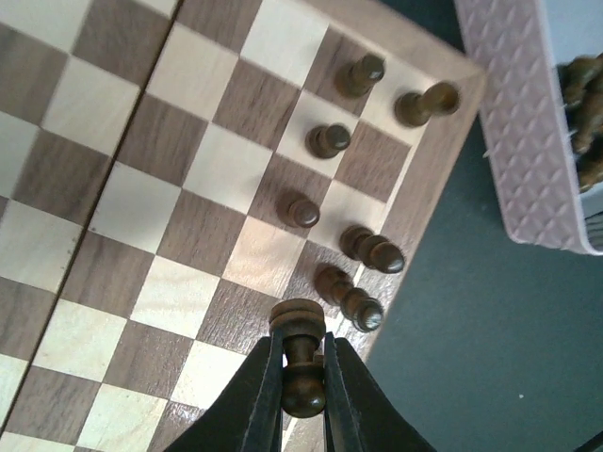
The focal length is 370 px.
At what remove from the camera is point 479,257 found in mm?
223

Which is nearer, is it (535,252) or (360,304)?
(360,304)

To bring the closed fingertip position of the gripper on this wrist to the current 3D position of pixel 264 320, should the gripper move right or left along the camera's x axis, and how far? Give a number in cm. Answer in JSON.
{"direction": "left", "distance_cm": 1.9}

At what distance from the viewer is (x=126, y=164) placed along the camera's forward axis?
151mm

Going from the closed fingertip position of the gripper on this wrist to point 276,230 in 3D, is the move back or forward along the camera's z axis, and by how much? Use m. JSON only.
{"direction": "forward", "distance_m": 0.073}

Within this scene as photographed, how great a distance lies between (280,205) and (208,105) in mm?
52

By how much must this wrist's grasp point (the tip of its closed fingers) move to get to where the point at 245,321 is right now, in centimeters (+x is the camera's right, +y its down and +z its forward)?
(-2.7, 1.0, 7.5)

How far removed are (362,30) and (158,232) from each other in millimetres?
127

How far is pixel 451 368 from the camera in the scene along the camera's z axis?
0.748ft

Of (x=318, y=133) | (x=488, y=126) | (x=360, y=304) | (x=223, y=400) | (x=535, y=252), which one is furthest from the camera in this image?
(x=535, y=252)

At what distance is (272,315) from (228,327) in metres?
0.078

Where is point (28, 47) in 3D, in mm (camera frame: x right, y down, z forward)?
(-104, -69, 139)

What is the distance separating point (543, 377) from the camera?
9.65 inches

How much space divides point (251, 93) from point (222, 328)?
4.14 inches

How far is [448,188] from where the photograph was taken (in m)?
0.213

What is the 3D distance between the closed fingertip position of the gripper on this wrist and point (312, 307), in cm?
1.3

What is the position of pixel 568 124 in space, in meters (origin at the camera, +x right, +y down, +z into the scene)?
(0.160, -0.062, 0.220)

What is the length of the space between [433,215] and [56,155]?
0.615 feet

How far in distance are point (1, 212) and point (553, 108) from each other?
0.783 ft

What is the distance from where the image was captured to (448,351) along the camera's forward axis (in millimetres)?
226

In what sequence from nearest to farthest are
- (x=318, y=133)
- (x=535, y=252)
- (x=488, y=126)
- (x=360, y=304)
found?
(x=360, y=304), (x=318, y=133), (x=488, y=126), (x=535, y=252)

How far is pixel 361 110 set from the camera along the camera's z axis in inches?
6.72

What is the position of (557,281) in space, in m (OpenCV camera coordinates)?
(0.166, 0.034, 0.238)

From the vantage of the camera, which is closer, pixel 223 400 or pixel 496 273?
pixel 223 400

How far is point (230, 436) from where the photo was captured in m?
0.051

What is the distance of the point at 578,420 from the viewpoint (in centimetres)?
25.6

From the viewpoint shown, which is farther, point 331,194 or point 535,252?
point 535,252
